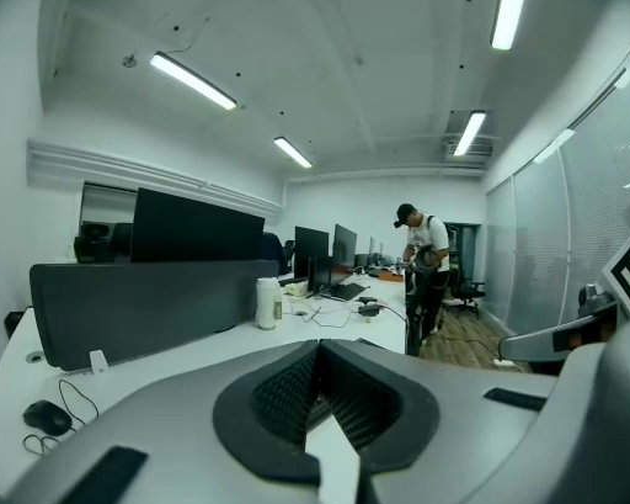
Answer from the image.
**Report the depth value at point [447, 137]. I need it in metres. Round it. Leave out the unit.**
3.1

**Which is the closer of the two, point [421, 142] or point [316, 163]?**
point [421, 142]

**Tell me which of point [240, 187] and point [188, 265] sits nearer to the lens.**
point [188, 265]

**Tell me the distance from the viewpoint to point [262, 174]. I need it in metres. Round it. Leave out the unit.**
4.5

